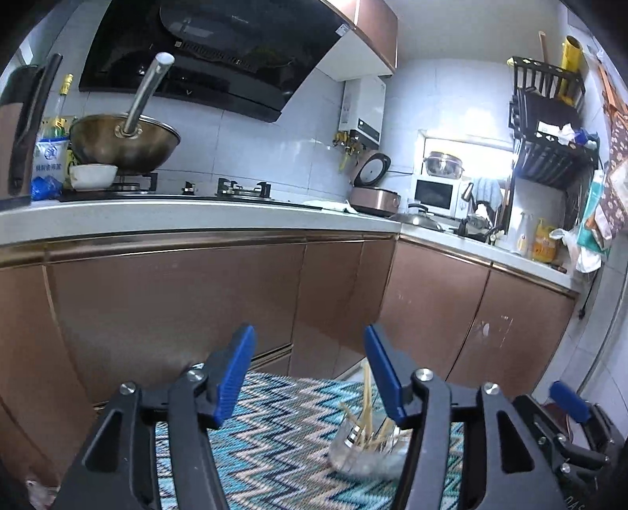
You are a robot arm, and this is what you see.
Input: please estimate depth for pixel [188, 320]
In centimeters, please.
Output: 41.0 centimeters
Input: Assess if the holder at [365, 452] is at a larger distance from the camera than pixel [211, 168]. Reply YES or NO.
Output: NO
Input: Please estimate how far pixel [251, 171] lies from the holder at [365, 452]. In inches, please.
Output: 43.3 inches
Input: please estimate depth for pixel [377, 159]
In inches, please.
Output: 57.1 inches
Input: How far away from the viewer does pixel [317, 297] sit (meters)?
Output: 0.707 meters
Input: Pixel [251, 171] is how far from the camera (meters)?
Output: 1.049 meters
